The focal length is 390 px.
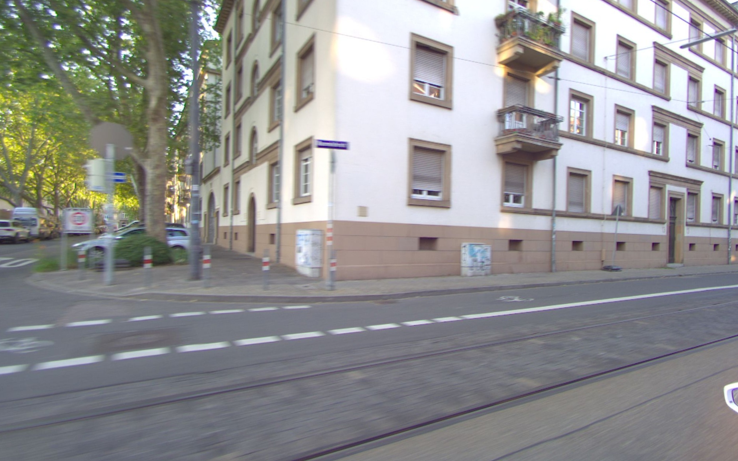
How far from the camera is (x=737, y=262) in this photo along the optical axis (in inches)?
912

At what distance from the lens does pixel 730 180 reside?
83.9ft

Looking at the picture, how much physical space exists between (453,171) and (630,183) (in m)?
11.8

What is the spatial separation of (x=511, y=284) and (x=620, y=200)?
11276 millimetres

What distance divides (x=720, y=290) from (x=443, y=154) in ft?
28.7

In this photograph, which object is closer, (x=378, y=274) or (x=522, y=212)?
(x=378, y=274)

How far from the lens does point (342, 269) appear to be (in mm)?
11068

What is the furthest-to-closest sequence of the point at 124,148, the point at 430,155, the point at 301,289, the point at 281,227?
the point at 281,227, the point at 430,155, the point at 124,148, the point at 301,289

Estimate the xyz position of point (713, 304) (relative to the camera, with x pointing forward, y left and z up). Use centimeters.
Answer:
(844, -751, -156)

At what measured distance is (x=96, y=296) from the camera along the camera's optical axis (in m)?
8.07

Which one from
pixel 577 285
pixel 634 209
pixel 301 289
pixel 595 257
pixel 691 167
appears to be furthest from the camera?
pixel 691 167

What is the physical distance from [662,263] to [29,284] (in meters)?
25.9

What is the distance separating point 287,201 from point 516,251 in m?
8.88

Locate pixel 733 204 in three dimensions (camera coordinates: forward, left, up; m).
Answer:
(26.46, -24.91, 1.72)

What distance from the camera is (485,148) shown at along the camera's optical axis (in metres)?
14.1

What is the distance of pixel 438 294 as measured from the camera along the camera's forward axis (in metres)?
9.47

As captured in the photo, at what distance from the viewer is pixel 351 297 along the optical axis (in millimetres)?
8888

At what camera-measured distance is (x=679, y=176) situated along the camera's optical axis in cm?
2179

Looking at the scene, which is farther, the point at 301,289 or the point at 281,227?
the point at 281,227

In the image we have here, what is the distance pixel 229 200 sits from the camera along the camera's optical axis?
78.3ft

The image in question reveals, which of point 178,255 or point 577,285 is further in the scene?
point 178,255

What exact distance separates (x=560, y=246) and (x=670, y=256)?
10618 millimetres

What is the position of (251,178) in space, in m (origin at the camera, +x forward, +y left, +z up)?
(18.92, 5.73, 2.42)
